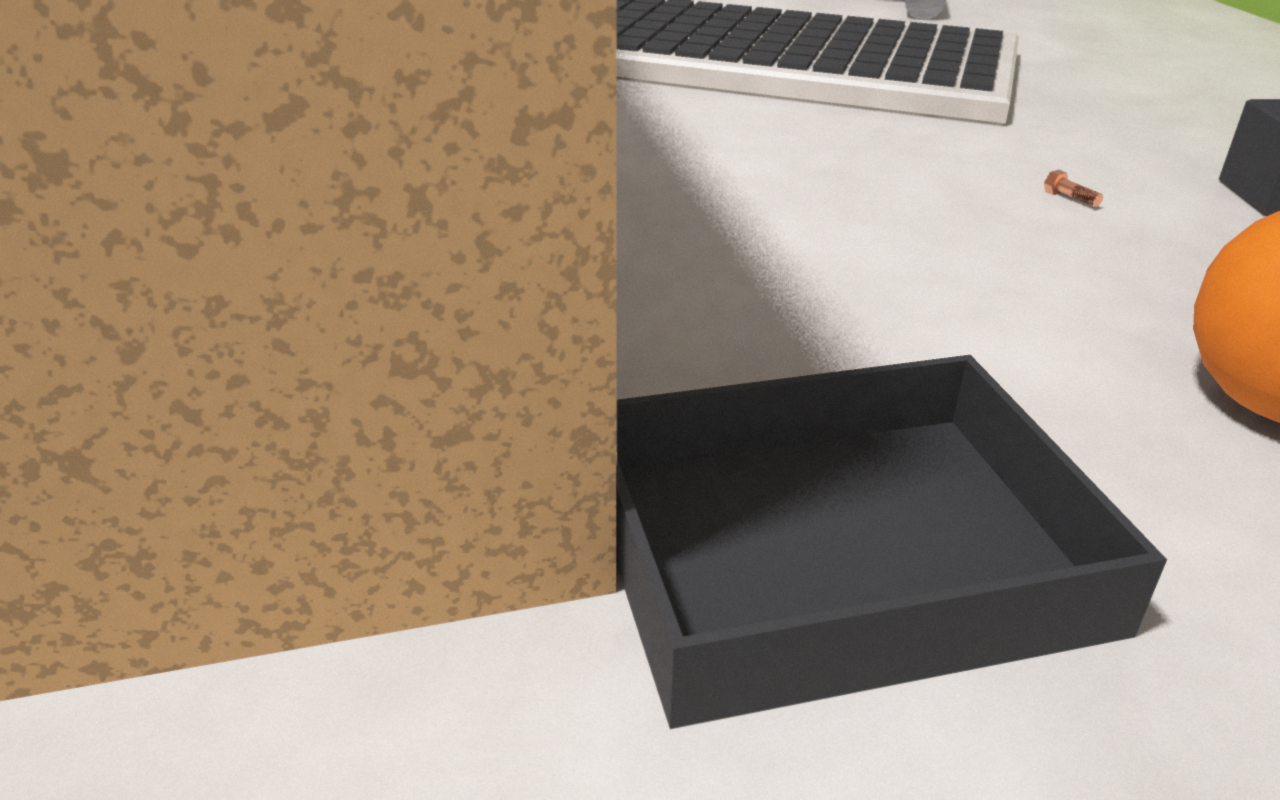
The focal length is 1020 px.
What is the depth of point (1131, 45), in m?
0.643
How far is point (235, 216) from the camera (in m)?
0.172
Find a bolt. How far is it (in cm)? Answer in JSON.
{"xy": [1070, 188], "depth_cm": 43.7}
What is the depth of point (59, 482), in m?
0.191
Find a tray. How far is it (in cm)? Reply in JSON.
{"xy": [859, 531], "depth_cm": 25.9}
